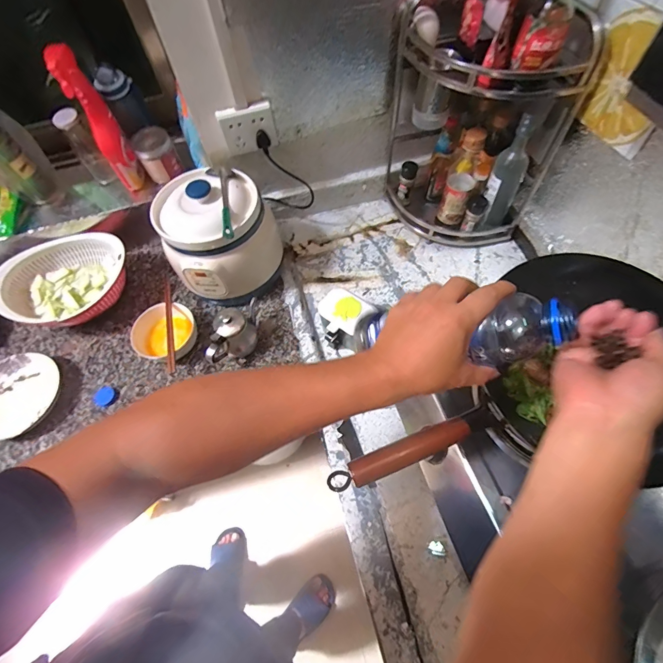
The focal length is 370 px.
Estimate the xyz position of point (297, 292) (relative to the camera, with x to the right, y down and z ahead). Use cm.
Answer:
(-7.6, -8.7, 84.7)

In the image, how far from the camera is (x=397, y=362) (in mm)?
316

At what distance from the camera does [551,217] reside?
0.79 m

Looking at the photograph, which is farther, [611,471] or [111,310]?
[111,310]

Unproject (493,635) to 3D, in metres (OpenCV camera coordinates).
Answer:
(0.111, 0.208, 0.255)

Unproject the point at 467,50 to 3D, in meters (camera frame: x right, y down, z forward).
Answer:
(0.234, -0.482, 0.646)

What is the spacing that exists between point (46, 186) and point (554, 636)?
1.07m

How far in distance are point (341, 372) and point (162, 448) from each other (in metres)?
0.15

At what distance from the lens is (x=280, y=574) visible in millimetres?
1191

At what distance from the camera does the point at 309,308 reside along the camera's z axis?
825 mm

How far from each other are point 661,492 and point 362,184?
2.665 feet

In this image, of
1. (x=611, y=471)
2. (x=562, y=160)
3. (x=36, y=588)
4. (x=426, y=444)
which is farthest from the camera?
(x=562, y=160)

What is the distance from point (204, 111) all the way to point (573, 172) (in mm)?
703

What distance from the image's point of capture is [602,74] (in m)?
0.59

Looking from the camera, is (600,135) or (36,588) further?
(600,135)

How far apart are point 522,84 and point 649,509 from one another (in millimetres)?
668

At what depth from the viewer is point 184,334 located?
79.4cm

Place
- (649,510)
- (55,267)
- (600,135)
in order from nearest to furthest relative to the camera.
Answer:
(649,510) → (600,135) → (55,267)

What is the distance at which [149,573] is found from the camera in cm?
114.6

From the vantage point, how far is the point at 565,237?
770 millimetres

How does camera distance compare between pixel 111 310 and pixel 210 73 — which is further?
pixel 111 310

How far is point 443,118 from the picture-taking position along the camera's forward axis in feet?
2.39

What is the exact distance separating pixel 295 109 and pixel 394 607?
898 millimetres
